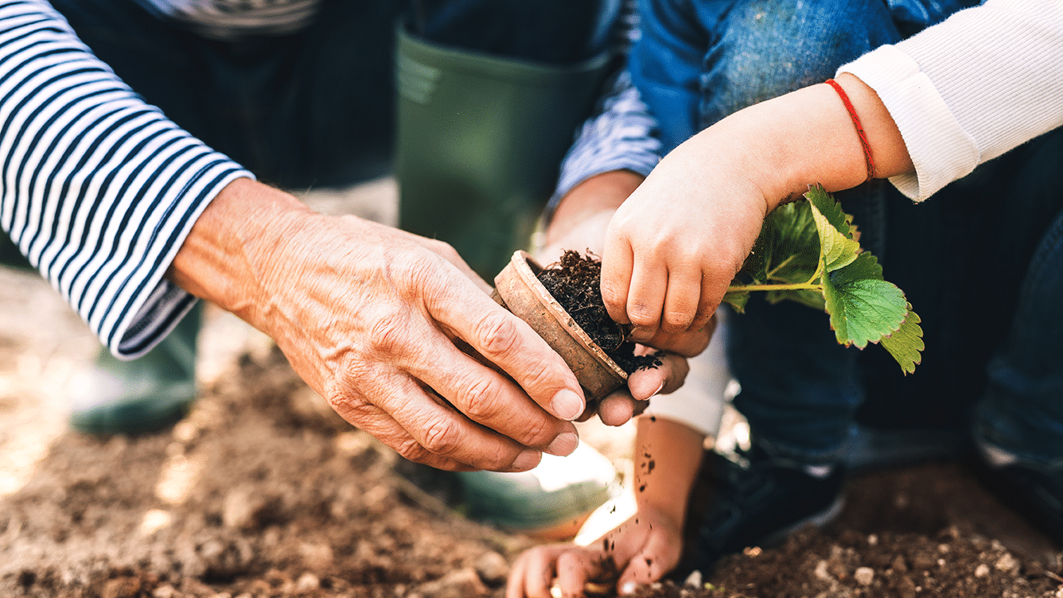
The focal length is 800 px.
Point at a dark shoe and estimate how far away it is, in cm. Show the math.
Location: (763, 503)
Edges: (698, 529), (844, 473)
Span in the image = √((844 - 698)² + (529 - 473)²) = 156 px
Real span ≈ 9.1 cm
Distance from the camera = focal length · real span / span in the image = 800 · 9.1 / 156 = 46.7 cm
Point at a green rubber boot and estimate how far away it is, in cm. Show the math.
Location: (483, 143)
Edges: (451, 243), (510, 59)
Span in the image = √((510 - 451)² + (243 - 59)²) = 193 px
Real span ≈ 13.9 cm
Distance from the camera = focal length · real span / span in the image = 800 · 13.9 / 193 = 57.6 cm
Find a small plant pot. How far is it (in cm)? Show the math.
Location: (556, 326)
Edges: (504, 268), (613, 390)
Span in the image = √((613 - 504)² + (390 - 268)²) = 164 px
Real span ≈ 6.7 cm
Distance from the camera = focal length · real span / span in the image = 800 · 6.7 / 164 = 32.7 cm
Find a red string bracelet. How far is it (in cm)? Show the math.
Location: (857, 126)
Edges: (832, 79), (874, 177)
Span in the image = √((874 - 832)² + (177 - 79)²) = 107 px
Real span ≈ 4.2 cm
Distance from the camera = focal length · real span / span in the image = 800 · 4.2 / 107 = 31.4 cm
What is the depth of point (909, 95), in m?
0.30
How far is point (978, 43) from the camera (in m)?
0.30
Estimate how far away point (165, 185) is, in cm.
36.1
